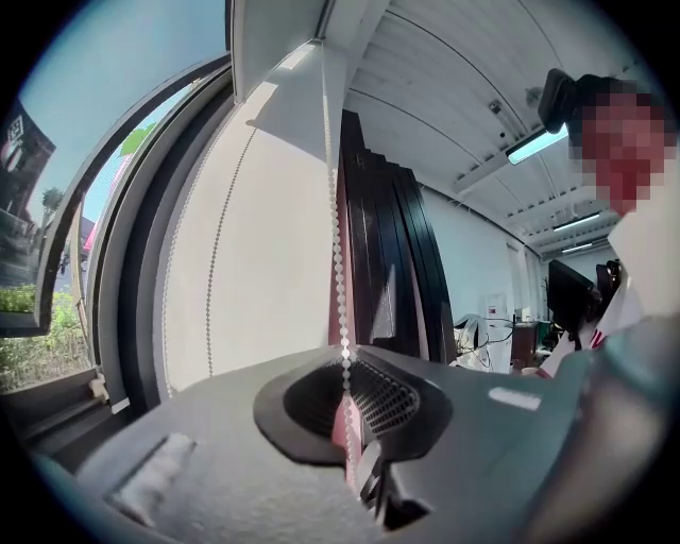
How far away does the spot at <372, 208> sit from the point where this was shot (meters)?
It's about 0.327 m away.
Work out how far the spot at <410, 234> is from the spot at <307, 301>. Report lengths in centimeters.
That's roughly 41.3 cm.
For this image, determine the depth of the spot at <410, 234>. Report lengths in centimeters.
48.7 cm.
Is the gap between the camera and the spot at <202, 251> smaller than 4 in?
no
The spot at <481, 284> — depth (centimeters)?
About 189.3 cm.
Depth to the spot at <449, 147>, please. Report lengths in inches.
Looks like 52.2 in.
